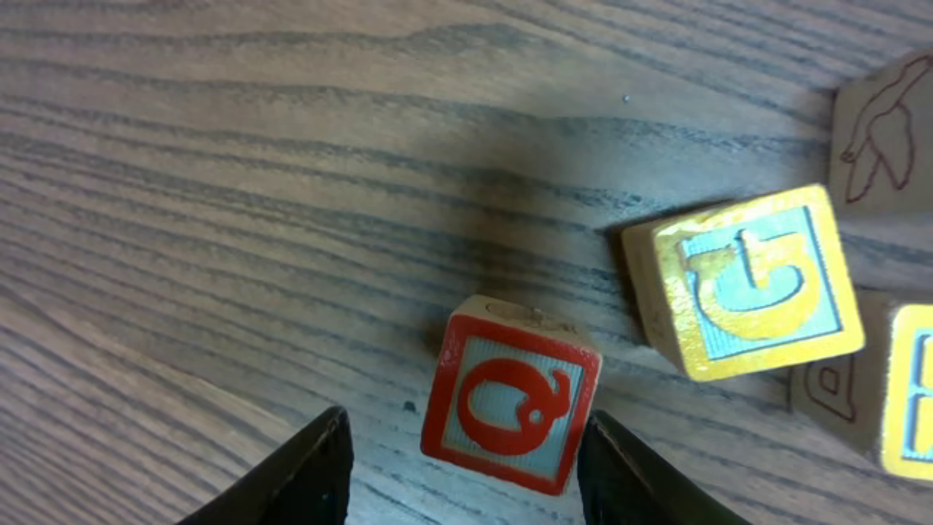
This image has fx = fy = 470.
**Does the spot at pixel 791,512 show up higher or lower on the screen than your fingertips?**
Lower.

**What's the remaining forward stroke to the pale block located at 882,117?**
Roughly 2.2 cm.

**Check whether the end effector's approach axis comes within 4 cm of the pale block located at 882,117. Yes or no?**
No.

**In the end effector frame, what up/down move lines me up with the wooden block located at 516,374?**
1.6 cm up.

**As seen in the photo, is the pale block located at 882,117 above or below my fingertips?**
Above.

